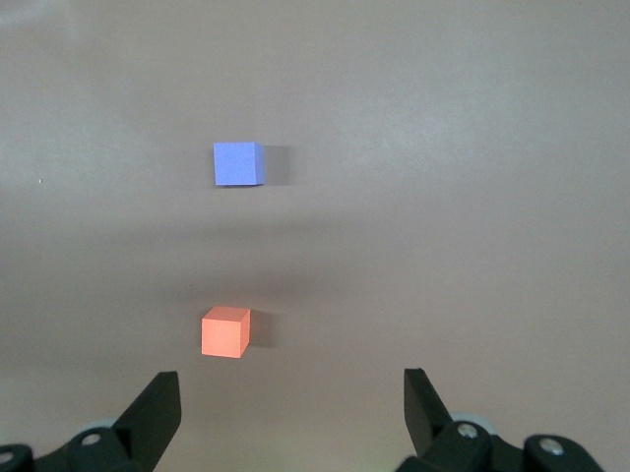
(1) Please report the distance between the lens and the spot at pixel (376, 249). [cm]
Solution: 60.8 cm
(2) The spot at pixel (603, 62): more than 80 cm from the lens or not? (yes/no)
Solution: No
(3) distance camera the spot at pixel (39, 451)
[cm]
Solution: 72.8 cm
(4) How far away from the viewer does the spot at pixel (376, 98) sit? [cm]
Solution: 56.7 cm
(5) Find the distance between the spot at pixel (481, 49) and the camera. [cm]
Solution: 54.3 cm
